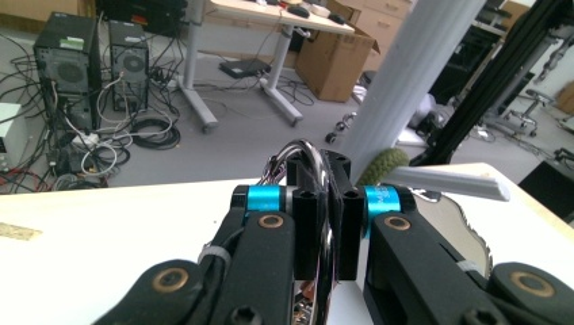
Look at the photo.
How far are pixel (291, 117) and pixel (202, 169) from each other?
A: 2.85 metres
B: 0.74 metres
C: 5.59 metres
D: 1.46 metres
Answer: B
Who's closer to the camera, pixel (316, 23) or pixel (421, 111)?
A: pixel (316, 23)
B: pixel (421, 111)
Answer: A
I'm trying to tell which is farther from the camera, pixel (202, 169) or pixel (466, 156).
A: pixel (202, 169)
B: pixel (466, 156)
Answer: B
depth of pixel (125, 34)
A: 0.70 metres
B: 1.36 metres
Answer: B
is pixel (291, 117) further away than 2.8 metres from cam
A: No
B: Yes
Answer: A
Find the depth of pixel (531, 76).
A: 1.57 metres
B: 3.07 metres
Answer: B
